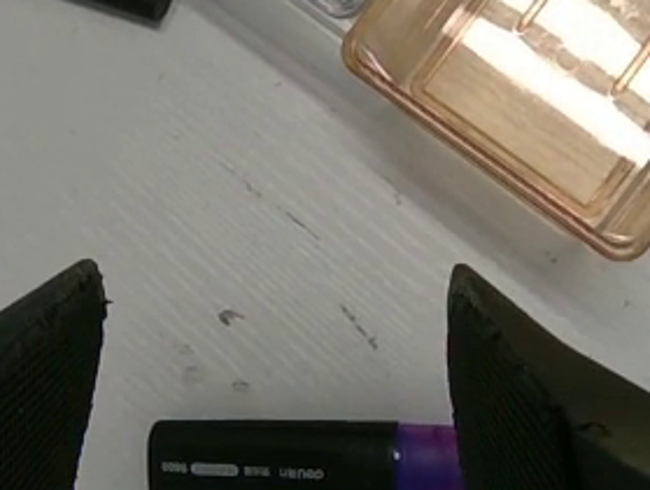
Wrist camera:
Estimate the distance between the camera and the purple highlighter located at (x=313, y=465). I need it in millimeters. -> 257 mm.
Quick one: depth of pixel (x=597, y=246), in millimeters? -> 194 mm.
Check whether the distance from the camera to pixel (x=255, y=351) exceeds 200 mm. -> Yes.
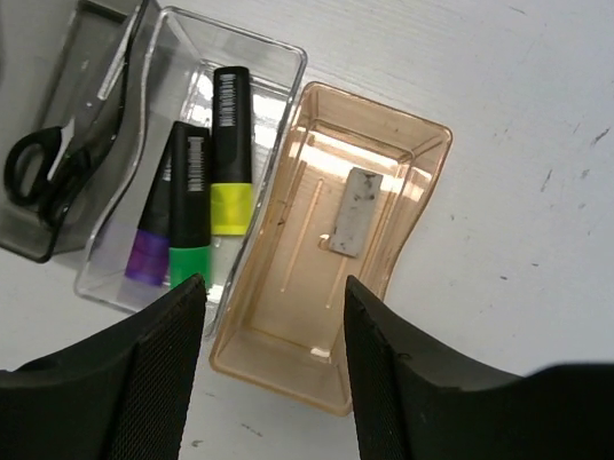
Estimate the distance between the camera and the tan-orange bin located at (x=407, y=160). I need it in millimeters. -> 294 mm.
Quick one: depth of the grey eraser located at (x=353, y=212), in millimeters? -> 285 mm.
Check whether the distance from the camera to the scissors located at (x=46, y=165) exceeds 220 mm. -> Yes.
